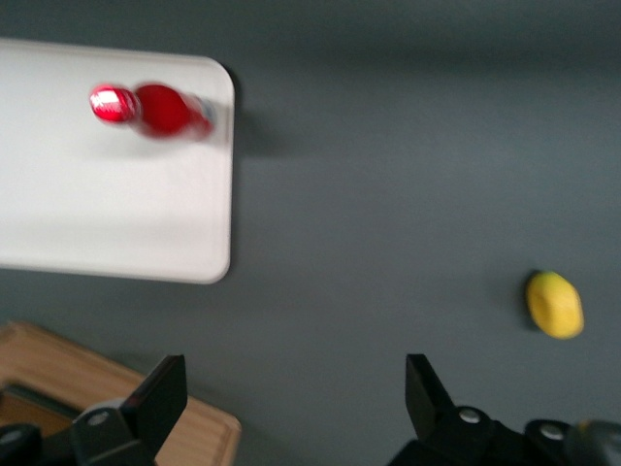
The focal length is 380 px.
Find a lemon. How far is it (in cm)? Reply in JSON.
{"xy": [553, 300], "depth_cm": 44.2}
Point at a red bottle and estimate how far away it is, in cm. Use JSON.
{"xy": [158, 111], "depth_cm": 30.2}
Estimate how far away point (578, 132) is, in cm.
43.7
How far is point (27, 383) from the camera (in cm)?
41.7
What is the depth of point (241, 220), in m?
0.461
